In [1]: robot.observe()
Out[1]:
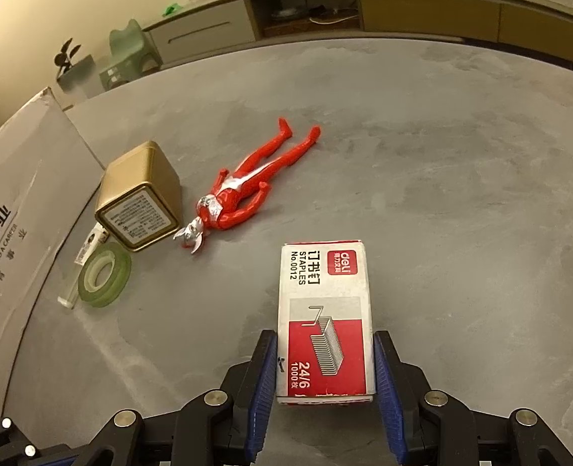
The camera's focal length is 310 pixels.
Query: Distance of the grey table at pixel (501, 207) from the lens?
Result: Close to 5.8 inches.
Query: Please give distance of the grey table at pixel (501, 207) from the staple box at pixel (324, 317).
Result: Estimated: 4.9 inches.
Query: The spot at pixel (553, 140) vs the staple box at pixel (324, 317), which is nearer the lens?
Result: Looks like the staple box at pixel (324, 317).
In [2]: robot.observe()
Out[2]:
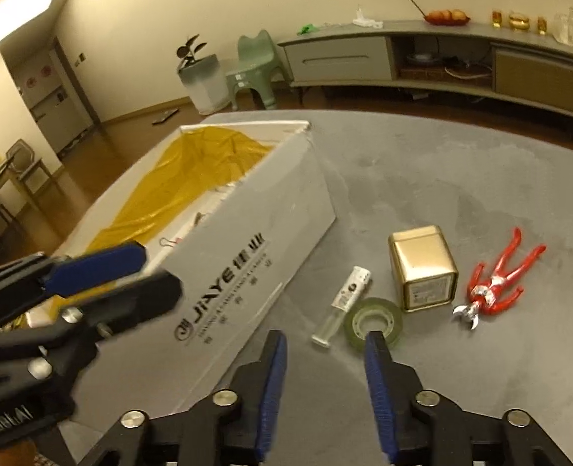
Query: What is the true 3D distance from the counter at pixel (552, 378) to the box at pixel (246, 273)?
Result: Around 10.4 inches, point to point.
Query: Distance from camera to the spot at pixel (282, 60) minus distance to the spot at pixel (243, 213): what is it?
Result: That's about 66.2 inches.
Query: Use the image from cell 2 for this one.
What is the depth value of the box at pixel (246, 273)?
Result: Depth: 9.7 inches.
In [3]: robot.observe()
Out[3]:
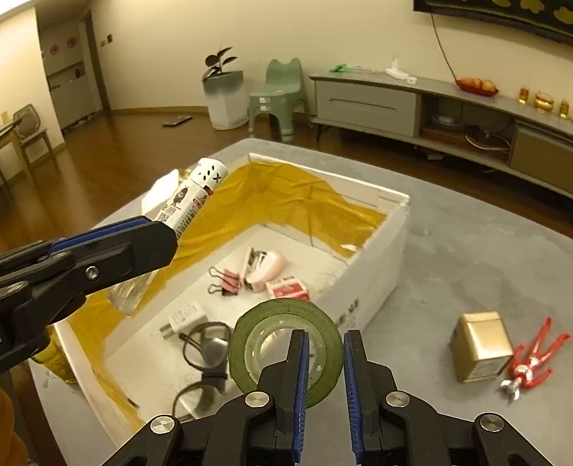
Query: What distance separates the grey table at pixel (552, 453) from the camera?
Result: Approximately 5.7 inches.
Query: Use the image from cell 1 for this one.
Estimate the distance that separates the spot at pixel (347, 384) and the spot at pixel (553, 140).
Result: 9.4 inches
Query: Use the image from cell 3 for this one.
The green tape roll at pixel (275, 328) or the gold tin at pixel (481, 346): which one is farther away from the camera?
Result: The gold tin.
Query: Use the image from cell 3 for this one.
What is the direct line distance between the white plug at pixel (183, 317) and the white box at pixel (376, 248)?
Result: Just about 8.6 inches.
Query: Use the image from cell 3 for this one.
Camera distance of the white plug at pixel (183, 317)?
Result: That's 12.7 inches.
